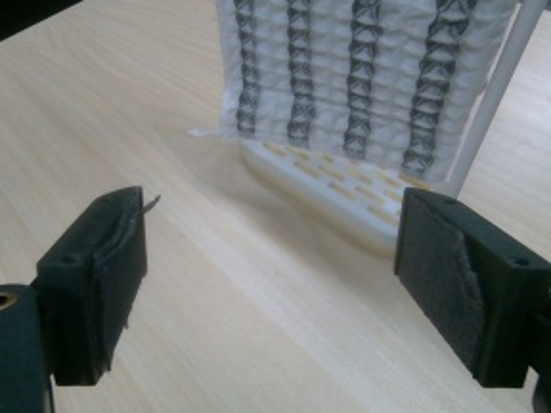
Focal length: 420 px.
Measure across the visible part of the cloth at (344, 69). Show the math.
Physical size ≈ 13.8 cm
Edge pixels: (224, 69), (488, 69)
Size in the image = 488 − 224 = 264 px
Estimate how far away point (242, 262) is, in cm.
27.3
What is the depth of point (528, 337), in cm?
6.9
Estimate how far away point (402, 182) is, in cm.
28.3
